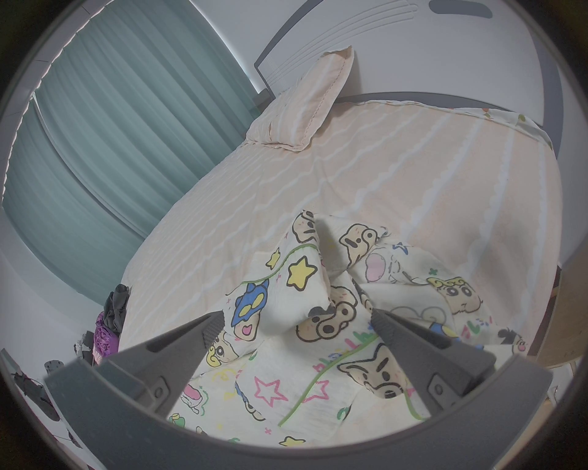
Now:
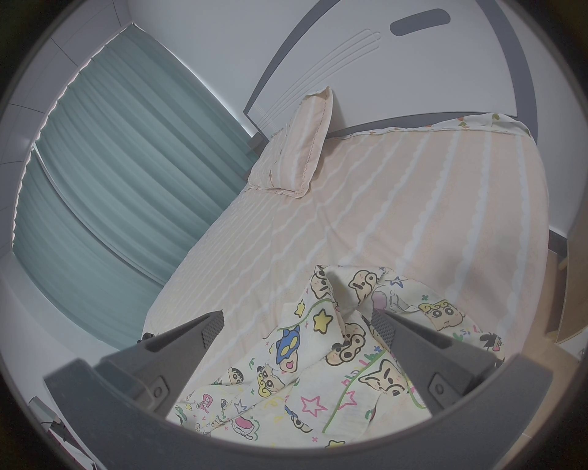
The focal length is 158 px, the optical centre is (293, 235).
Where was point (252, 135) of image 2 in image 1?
[259, 91]
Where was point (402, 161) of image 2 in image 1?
[418, 131]
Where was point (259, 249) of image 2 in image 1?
[242, 200]
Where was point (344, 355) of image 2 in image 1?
[324, 329]
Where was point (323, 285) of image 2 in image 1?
[309, 228]
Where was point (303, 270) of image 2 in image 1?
[287, 222]
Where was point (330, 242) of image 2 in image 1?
[324, 196]
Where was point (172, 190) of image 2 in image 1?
[165, 139]
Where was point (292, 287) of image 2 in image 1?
[270, 240]
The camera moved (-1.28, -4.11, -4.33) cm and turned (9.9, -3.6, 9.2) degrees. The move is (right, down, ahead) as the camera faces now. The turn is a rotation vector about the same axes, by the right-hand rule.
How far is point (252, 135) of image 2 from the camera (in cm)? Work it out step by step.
Match in image 1: (259, 91)
Lens distortion: too large to triangulate
Depth by eye: about 134.8 cm
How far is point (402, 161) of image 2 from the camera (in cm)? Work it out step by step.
Match in image 1: (418, 131)
Lens distortion: too large to triangulate
Depth by eye: about 29.8 cm
